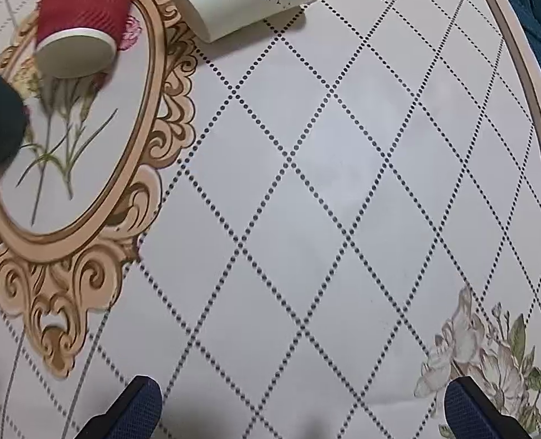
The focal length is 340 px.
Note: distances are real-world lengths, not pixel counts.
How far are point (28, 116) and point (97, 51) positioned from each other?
0.083m

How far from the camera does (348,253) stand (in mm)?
217

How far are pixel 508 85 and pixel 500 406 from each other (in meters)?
0.300

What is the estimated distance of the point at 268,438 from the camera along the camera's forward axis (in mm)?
190

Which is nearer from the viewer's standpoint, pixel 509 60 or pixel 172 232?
pixel 172 232

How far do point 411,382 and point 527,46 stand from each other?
387mm

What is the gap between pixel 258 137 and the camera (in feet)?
0.742

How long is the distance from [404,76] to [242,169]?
15.2 centimetres

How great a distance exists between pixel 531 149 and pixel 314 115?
0.209 metres

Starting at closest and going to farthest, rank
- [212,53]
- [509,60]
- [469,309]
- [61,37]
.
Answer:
[61,37] → [469,309] → [212,53] → [509,60]

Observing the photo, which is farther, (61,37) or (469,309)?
(469,309)

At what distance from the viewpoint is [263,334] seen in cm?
20.4

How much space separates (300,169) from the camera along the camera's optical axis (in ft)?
0.736

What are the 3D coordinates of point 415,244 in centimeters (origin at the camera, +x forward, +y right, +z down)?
(22.1, 9.9, 1.5)

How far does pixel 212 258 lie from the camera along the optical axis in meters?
0.210

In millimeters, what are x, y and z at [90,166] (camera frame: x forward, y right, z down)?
(215, -125, -41)

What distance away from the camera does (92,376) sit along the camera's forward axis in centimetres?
19.0

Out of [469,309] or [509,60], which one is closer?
[469,309]

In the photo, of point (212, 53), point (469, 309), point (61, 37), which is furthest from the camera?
point (212, 53)

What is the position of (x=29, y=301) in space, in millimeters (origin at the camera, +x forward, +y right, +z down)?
(195, -174, 49)

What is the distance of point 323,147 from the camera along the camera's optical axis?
8.99 inches

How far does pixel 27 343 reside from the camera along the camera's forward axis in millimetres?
189

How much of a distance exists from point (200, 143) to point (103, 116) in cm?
7.9
